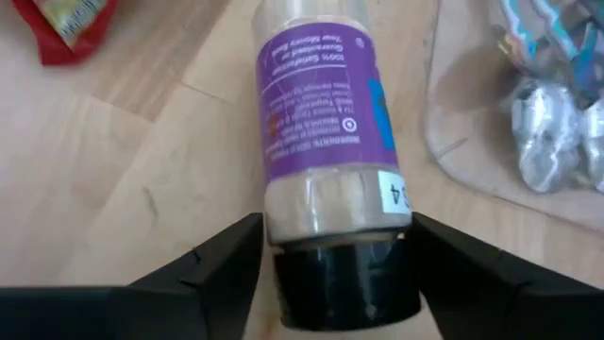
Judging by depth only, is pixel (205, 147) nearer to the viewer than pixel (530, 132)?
Yes
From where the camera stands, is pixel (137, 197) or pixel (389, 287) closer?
Pixel (389, 287)
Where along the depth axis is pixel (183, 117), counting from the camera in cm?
13.0 cm
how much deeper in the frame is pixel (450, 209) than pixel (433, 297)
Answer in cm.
5.7 cm
